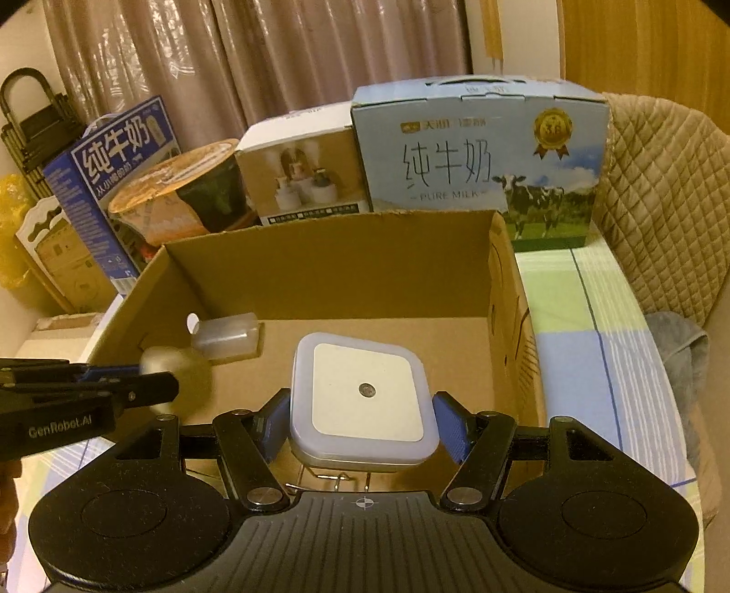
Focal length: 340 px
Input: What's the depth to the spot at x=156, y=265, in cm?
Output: Approx. 30.0 cm
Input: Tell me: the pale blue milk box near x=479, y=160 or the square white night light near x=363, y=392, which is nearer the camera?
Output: The square white night light
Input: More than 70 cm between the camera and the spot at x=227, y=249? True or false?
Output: False
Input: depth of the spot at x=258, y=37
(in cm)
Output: Approx. 88.7 cm
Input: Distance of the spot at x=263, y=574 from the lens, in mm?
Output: Approx. 37 mm
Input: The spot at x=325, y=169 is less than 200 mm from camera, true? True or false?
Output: False
